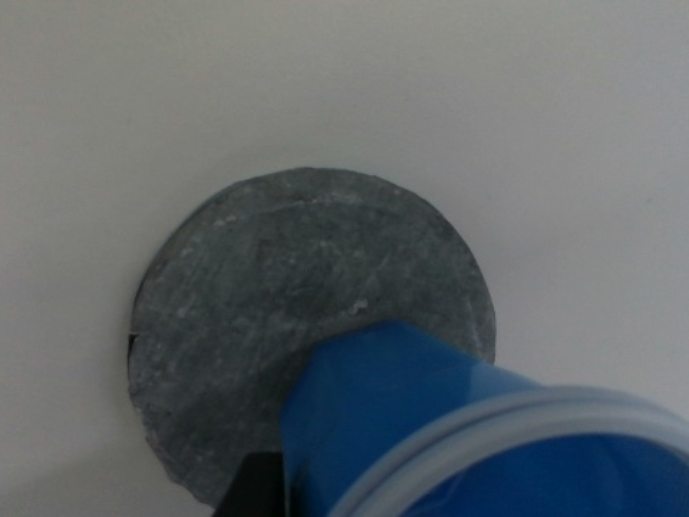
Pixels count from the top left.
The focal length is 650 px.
1. How much distance separates the camera from the point at 382,289, in mm?
142
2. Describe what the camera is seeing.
A blue cup with a pale rim is close to the camera at the lower right, partly covering a mottled grey disc on a plain whitish surface.
3. Distance of the point at 431,88 from the lens, in mm?
141
4. Depth reading at the cup at 458,417, in mm?
148
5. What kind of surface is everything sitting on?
It's a plain, off-white flat surface.
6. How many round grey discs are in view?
just one
7. Work out how far the speckled mat at 272,300 is from the camera's viewpoint. Answer in mm.
138
